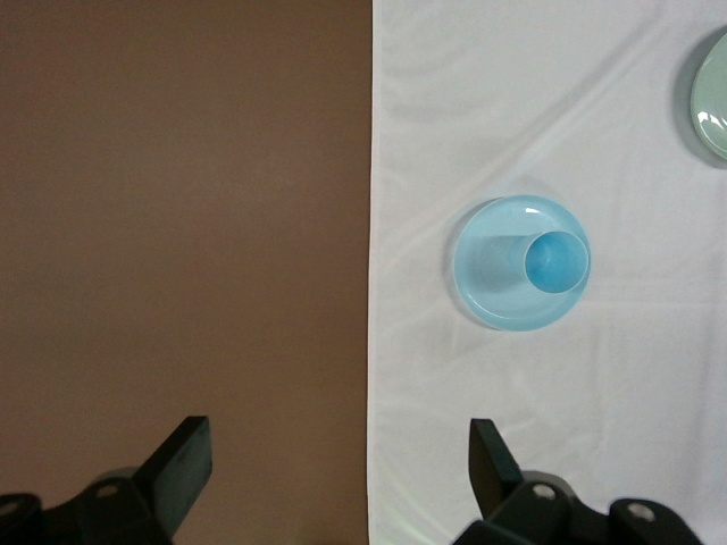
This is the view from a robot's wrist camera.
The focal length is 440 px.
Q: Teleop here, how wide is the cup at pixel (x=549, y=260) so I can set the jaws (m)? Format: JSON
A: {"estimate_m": 0.070}
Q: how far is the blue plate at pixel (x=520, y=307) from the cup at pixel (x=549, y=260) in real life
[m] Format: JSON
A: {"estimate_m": 0.075}
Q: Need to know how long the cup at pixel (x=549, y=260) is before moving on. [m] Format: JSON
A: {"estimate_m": 0.134}
